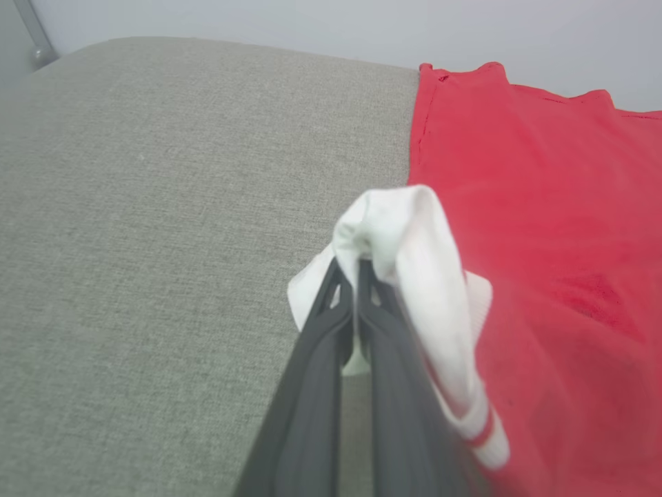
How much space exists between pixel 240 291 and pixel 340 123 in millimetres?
164

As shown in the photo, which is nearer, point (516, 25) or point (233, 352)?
point (233, 352)

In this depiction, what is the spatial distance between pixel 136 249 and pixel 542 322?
0.717ft

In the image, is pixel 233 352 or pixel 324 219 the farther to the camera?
pixel 324 219

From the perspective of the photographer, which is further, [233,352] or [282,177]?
[282,177]

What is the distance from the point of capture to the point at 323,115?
278 millimetres

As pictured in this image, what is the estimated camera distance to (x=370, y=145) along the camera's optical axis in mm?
252

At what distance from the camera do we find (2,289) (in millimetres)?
176

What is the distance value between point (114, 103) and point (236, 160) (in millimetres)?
133

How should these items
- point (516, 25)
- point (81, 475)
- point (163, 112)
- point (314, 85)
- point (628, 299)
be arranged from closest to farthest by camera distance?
point (81, 475) → point (628, 299) → point (163, 112) → point (314, 85) → point (516, 25)

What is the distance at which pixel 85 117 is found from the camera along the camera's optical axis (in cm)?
27.0

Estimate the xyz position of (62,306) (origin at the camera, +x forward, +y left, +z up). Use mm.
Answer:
(171, 127, -27)

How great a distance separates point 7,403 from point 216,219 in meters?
0.12

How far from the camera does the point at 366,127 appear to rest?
270mm

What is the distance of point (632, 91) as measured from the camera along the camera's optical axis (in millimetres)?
502

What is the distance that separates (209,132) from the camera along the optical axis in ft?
0.84

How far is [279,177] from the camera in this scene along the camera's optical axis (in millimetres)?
226

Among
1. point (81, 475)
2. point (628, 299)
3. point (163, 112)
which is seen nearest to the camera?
point (81, 475)

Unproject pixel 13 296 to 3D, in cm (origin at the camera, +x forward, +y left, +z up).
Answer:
(17.4, 15.3, -2.3)

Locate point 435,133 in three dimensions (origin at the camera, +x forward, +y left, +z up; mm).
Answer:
(270, -86, 96)

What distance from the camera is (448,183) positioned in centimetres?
22.7

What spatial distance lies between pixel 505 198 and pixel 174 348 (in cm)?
21.4

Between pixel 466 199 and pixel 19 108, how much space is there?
0.36 metres
